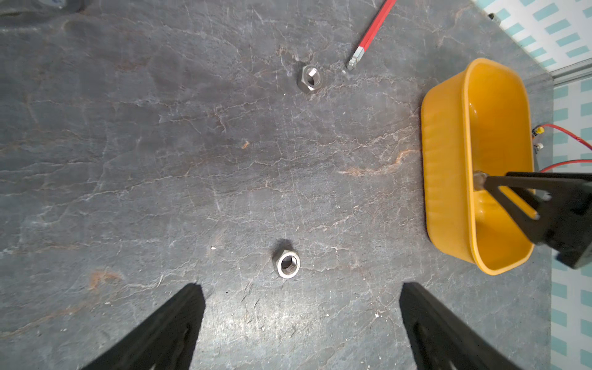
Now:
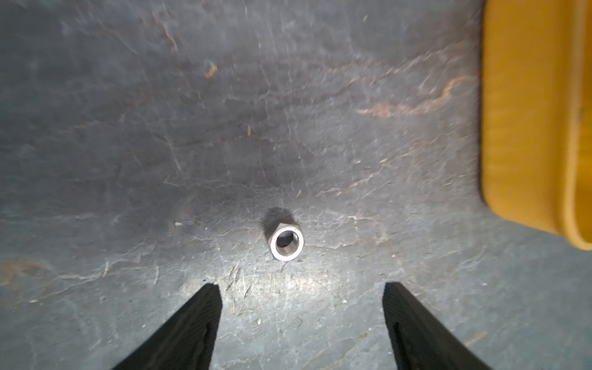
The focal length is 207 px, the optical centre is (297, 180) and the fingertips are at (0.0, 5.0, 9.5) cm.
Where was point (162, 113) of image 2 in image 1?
[212, 171]
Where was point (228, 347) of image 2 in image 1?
[239, 349]
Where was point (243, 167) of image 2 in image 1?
[260, 209]
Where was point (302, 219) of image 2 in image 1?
[299, 248]
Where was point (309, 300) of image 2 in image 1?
[301, 312]
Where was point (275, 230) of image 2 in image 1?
[281, 255]
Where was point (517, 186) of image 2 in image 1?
[446, 228]
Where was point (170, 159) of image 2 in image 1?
[213, 202]
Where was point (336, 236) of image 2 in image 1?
[322, 262]
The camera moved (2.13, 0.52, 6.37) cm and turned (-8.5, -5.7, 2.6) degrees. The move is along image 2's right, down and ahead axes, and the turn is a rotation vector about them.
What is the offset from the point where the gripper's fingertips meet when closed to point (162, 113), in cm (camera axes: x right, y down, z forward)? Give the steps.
Same point in image 1: (212, 171)
Lens distortion: small
Corrected for the turn = (212, 171) rotated by (8.5, 5.7, -2.6) degrees = (233, 144)
Parallax in x = 233 - 162 = 71 px
Pixels from centre = 233 - 297 = -64 px
Depth = (focal length * move right - pixels from centre * move ahead) / parallax = (207 * 2.13 - (-64) * 6.37) / 71 = (440.91 - (-407.68)) / 71 = 848.59 / 71 = 12.0 cm
Right of the camera ~ -7.8 cm
Down from the camera ~ -3.7 cm
Offset = (right, down, depth) - fingertips = (-7.8, -3.7, 12.0) - (0.0, 5.0, 9.5) = (-7.8, -8.7, 2.5) cm
Between the fingers? no
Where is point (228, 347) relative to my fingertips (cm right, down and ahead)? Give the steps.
Same point in image 1: (239, 349)
Lens distortion: small
Corrected for the turn = (239, 349) rotated by (8.5, 5.7, -2.6) degrees = (271, 302)
Parallax in y = 302 - 347 = -45 px
Pixels from centre = 302 - 180 = 122 px
Depth = (focal length * move down - pixels from centre * move ahead) / parallax = (207 * 0.52 - 122 * 6.37) / (-45) = (107.64 - 777.14) / (-45) = -669.5 / (-45) = 14.9 cm
Right of the camera ~ -5.0 cm
Down from the camera ~ 11.3 cm
Offset = (right, down, depth) - fingertips = (-5.0, 11.3, 14.9) - (0.0, 5.0, 9.5) = (-5.0, 6.3, 5.4) cm
Between the fingers? no
